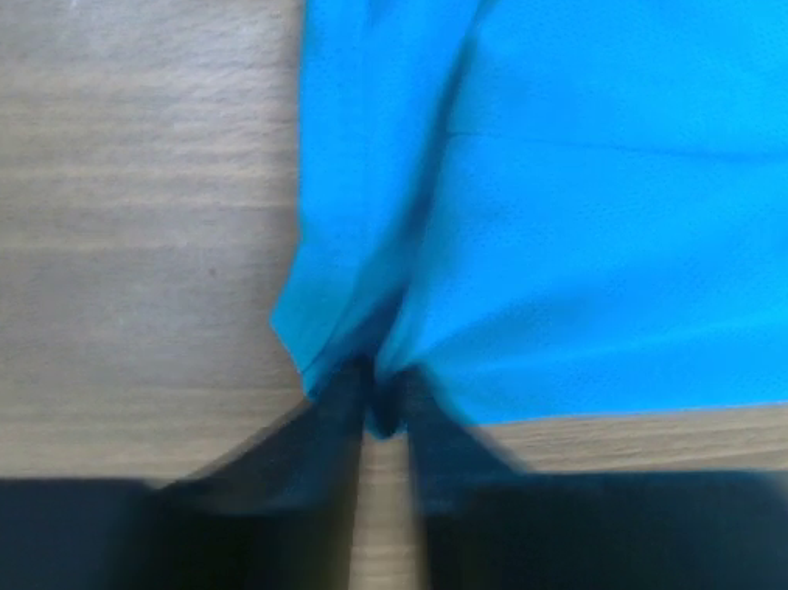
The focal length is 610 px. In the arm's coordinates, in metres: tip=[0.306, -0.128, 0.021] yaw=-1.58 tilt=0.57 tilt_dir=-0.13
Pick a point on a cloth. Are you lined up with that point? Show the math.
Cloth: pixel (600, 148)
Spot straight below the gripper: (383, 371)
Gap right in the picture ≈ 0.049 m
Gap up in the picture ≈ 0.053 m
Picture right, in the arm's axes = (cos(yaw), sin(yaw)) = (cos(-1.58), sin(-1.58)) = (-0.009, -1.000)
Picture up, in the arm's axes = (-sin(yaw), cos(yaw)) = (1.000, -0.009)
Move = gap right × picture right + gap up × picture up = 0.049 × (-0.009, -1.000) + 0.053 × (1.000, -0.009) = (0.053, -0.049) m
New position = tip + move = (0.306, -0.128) + (0.053, -0.049) = (0.359, -0.177) m
Length of the move = √(0.053² + (-0.049)²) = 0.072 m
Lined up (within 0.02 m)? 0.072 ≥ 0.02, so no
